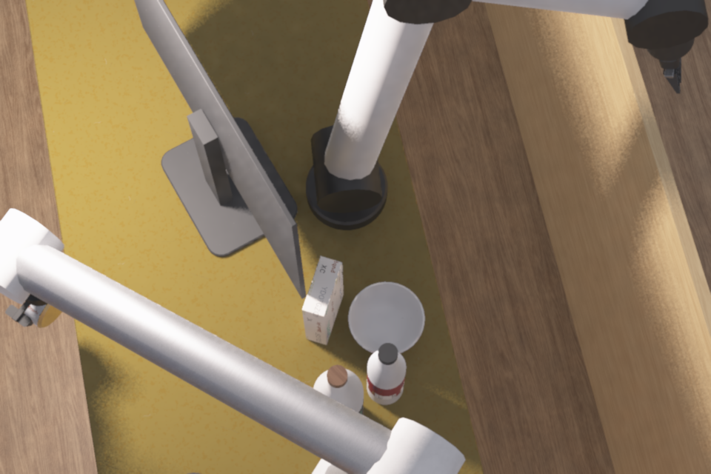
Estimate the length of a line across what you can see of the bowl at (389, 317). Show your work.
Actual size: about 12.3 cm
Edge pixels: (349, 317), (424, 317)
Size in the image = 424 - 349 = 75 px
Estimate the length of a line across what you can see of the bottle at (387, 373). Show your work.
Actual size: about 5.7 cm
Edge pixels: (367, 373), (404, 374)
Size in the image = sqrt((404 - 367)^2 + (374 - 373)^2) = 37 px
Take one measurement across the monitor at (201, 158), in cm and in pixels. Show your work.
Actual size: about 16.8 cm
Edge pixels: (168, 179), (251, 129)
Size in the image = sqrt((251 - 168)^2 + (179 - 129)^2) = 97 px
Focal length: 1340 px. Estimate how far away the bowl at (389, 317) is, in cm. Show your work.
Distance = focal length * actual size / size in the image = 1340 * 12.3 / 75 = 219.8 cm
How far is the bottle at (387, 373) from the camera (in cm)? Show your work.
Distance = focal length * actual size / size in the image = 1340 * 5.7 / 37 = 206.4 cm
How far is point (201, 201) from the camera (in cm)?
230.2
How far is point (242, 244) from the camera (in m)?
2.276
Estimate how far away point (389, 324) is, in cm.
223.6
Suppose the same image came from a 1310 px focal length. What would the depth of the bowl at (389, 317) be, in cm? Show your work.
Distance = focal length * actual size / size in the image = 1310 * 12.3 / 75 = 214.8 cm
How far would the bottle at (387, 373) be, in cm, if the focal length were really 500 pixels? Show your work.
Distance = focal length * actual size / size in the image = 500 * 5.7 / 37 = 77.0 cm
